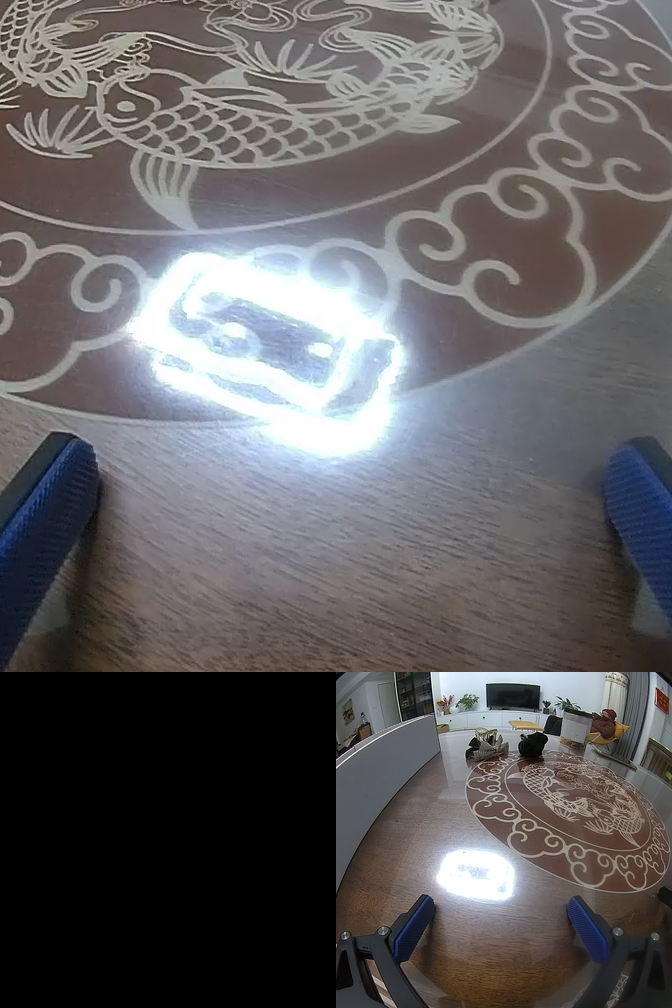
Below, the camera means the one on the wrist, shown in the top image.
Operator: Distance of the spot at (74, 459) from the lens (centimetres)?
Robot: I'd estimate 10.5 centimetres.
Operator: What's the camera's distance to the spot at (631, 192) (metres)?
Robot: Somewhere near 0.153 metres.
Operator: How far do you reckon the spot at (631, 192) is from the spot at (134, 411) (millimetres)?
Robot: About 142 millimetres.
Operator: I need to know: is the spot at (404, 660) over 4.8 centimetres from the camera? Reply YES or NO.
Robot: YES
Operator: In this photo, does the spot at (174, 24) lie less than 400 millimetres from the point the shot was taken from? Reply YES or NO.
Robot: YES
